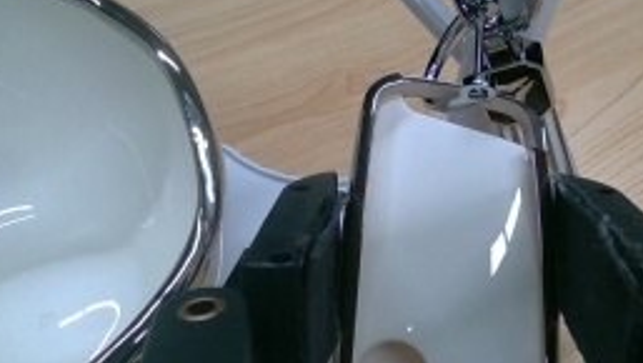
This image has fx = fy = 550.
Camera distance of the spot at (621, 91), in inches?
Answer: about 9.8 inches
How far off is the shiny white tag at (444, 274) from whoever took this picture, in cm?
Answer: about 8.8 centimetres
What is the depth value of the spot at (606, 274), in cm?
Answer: about 7.4 centimetres
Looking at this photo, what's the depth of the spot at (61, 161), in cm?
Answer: about 17.5 centimetres
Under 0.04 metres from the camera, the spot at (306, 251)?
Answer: nope
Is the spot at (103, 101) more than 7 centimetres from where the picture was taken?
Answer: yep
